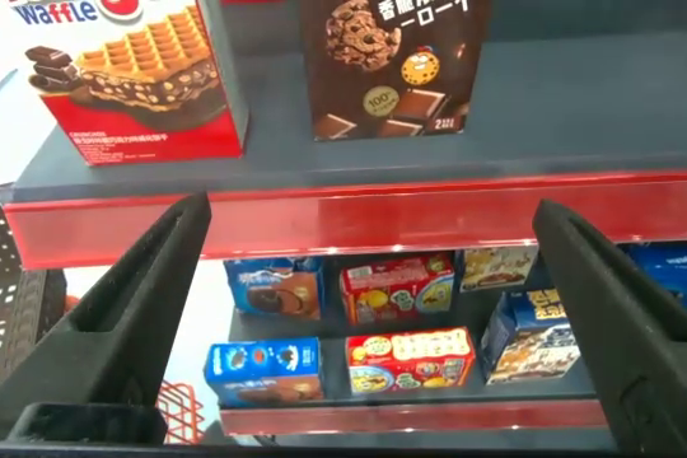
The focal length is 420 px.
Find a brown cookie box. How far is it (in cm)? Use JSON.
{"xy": [396, 64], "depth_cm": 21.0}
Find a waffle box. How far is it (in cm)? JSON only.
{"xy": [135, 76], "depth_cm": 20.4}
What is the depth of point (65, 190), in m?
0.235
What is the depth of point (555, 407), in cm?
53.1
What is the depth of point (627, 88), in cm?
26.4
